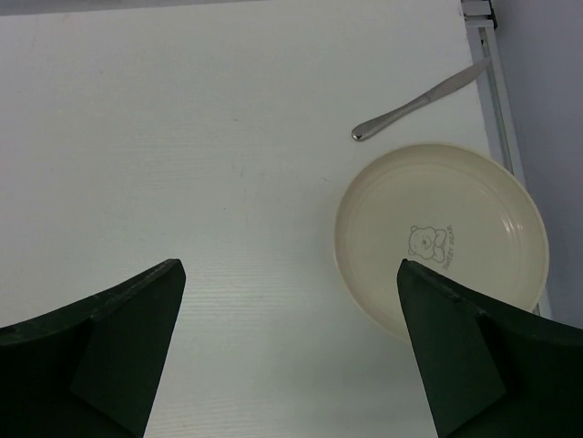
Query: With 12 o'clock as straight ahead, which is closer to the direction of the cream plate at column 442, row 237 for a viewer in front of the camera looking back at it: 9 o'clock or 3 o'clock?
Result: 9 o'clock
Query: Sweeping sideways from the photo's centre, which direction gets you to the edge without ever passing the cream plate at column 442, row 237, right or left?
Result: Left
